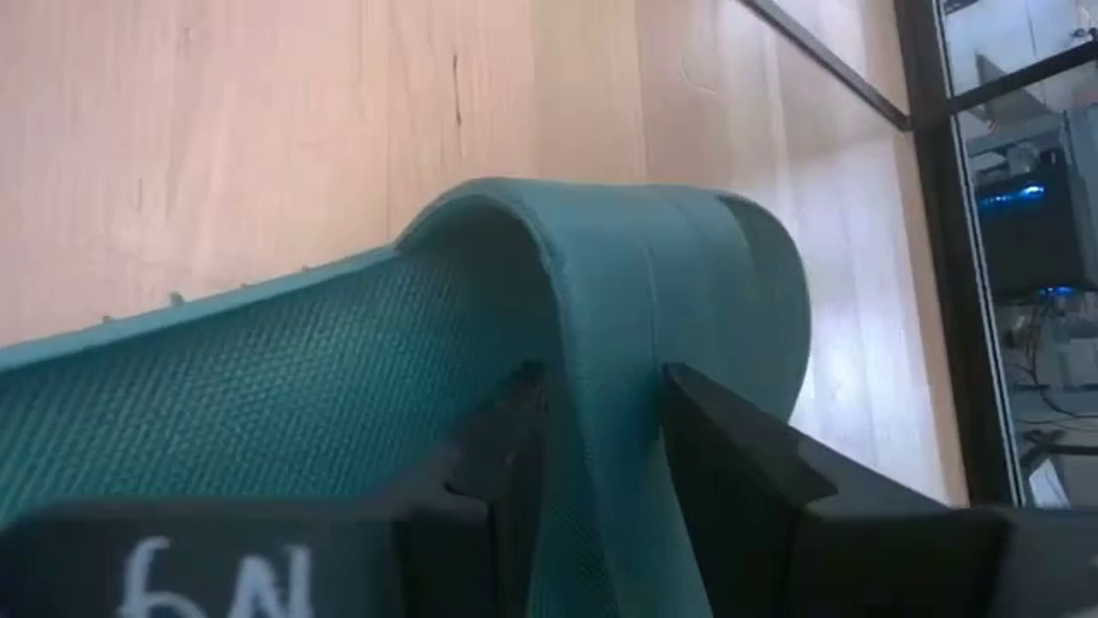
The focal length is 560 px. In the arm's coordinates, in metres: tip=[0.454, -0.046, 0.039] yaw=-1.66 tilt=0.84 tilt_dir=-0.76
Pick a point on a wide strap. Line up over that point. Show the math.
Wide strap: at (661, 292)
Spot straight below the gripper: (605, 399)
Offset right in the picture ≈ 0.005 m
Offset up in the picture ≈ 0.020 m
Picture right, in the arm's axes = (cos(yaw), sin(yaw)) = (cos(-1.66), sin(-1.66)) = (-0.089, -0.996)
Picture up, in the arm's axes = (-sin(yaw), cos(yaw)) = (0.996, -0.089)
Move = offset right * picture right + offset up * picture up = 0.005 * (-0.089, -0.996) + 0.020 * (0.996, -0.089) = (0.019, -0.007) m
Target = tip + move = (0.454, -0.046) + (0.019, -0.007) = (0.473, -0.053) m
Distance to move = sqrt(0.019^2 + (-0.007)^2) = 0.02025 m
Already lined up (within 0.02 m)? 0.02025 >= 0.02, so no
